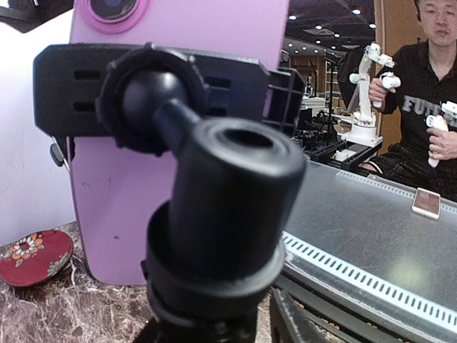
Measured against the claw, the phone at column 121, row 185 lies left.
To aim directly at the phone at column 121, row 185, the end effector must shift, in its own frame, up.
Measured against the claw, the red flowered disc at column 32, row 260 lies left.
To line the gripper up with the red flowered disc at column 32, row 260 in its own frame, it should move 13.5 in to the left and 7.5 in down.
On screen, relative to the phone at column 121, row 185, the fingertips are lower.
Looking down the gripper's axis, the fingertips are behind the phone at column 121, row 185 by 0.3 in.
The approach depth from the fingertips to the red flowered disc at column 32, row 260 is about 6.7 in.
